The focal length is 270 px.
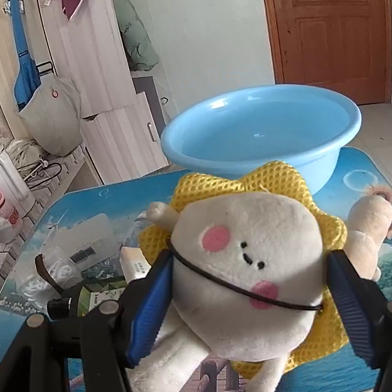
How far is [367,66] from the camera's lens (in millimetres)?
1399

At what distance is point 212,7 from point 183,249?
1.65m

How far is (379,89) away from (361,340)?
204.4cm

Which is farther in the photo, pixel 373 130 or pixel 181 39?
pixel 181 39

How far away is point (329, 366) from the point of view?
0.16 meters

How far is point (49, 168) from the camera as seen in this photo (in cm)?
96.2

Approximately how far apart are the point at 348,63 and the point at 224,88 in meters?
0.85

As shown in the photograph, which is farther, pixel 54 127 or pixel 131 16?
pixel 131 16

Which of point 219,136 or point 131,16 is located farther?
point 131,16

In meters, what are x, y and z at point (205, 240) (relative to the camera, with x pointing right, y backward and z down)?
(0.004, -0.107, 0.018)

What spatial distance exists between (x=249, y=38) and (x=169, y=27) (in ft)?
1.64

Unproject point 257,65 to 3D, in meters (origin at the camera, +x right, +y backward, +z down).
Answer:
(0.359, -1.522, -0.814)

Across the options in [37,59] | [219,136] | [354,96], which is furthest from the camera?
[354,96]

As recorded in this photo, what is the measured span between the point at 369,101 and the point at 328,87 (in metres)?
0.35

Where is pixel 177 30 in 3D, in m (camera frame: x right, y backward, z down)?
(-0.156, -1.421, -0.982)

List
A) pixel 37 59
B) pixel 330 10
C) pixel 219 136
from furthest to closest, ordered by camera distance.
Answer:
1. pixel 330 10
2. pixel 37 59
3. pixel 219 136

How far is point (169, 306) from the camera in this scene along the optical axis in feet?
0.36

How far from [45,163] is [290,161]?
1.04 m

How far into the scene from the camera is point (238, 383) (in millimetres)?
172

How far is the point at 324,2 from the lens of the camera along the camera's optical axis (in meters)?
1.19

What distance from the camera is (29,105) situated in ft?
2.77

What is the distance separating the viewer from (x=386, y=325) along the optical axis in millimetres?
57

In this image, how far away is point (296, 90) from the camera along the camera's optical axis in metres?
0.38
